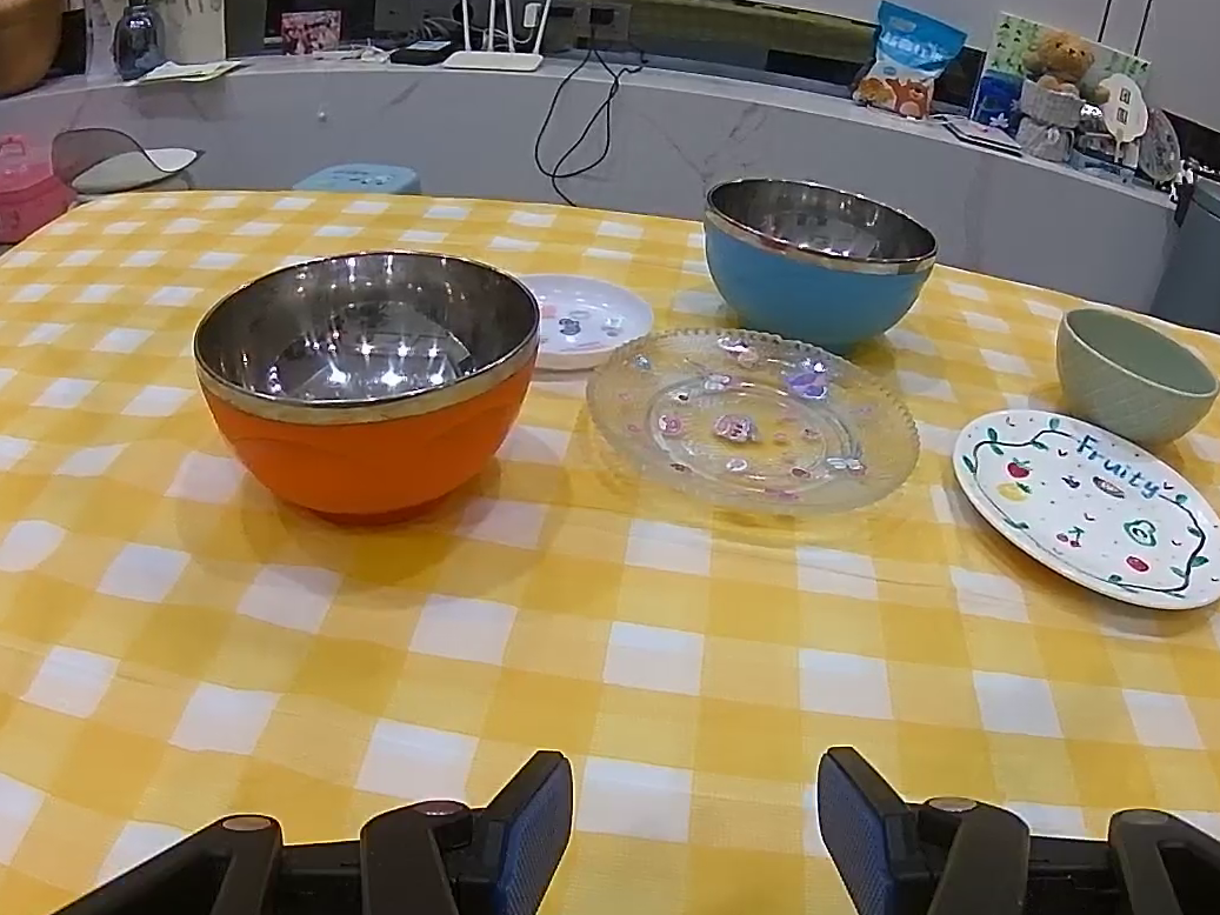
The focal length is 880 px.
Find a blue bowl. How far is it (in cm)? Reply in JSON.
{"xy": [819, 264], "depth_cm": 40.0}
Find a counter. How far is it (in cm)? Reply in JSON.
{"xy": [100, 623], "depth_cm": 25.2}
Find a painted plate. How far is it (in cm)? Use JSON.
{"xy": [1097, 506], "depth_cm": 37.9}
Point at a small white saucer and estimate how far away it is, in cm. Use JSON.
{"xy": [587, 321], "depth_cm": 45.2}
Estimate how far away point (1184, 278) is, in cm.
153.7
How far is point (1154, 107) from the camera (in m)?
1.647
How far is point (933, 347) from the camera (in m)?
0.497
